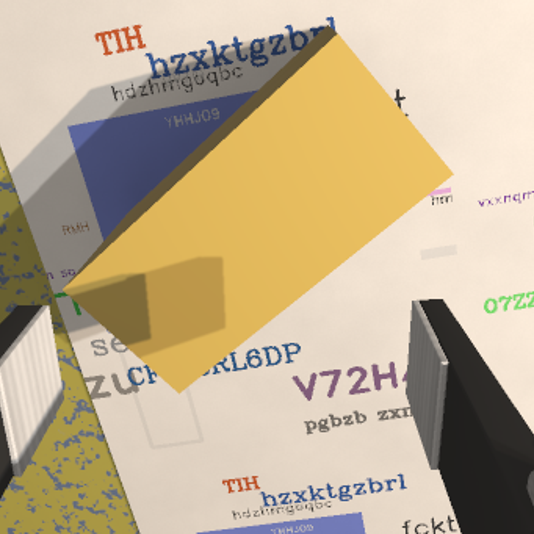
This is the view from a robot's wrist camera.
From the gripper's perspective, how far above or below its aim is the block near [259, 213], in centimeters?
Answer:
0.9 cm up
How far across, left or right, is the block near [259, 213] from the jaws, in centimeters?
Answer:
0.4 cm to the right
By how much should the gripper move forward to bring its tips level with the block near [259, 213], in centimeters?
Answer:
About 6.3 cm
